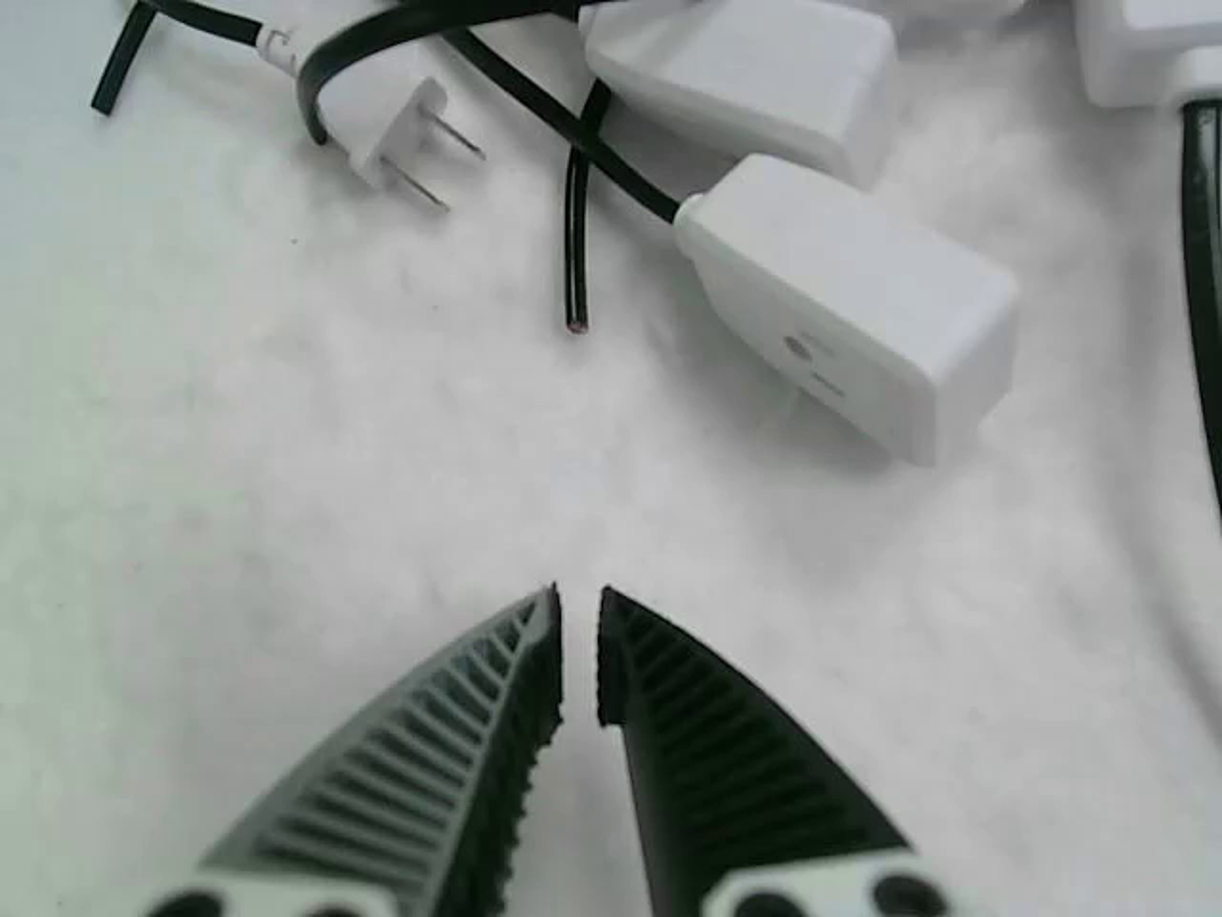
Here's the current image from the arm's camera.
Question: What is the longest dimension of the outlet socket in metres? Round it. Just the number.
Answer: 0.05

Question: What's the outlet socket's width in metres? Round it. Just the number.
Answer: 0.03

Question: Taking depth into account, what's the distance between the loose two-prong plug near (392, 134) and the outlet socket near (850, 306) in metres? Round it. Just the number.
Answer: 0.10

